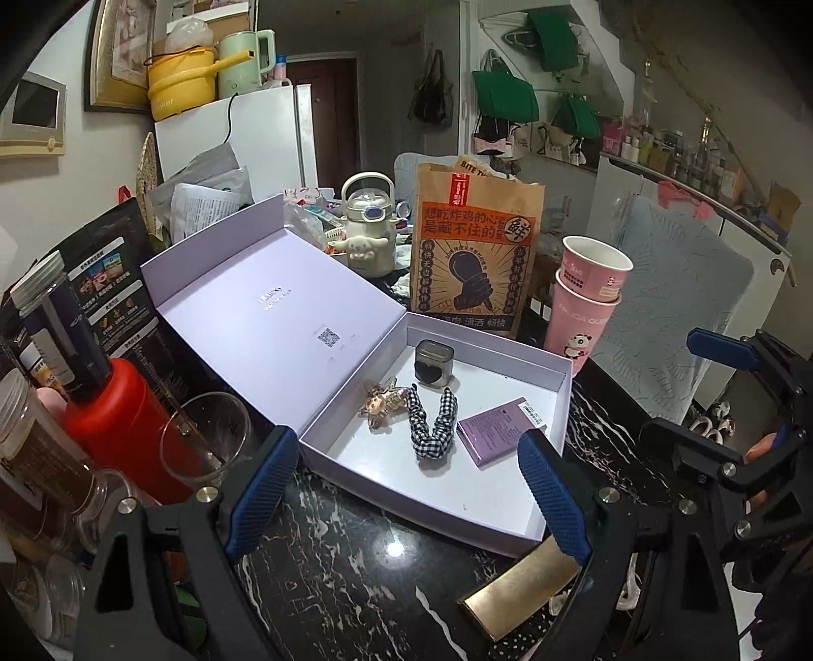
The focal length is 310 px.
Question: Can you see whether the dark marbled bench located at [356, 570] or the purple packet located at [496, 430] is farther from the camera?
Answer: purple packet

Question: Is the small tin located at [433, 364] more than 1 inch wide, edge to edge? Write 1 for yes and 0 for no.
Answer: 1

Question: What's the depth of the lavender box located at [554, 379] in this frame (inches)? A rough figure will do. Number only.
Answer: 14

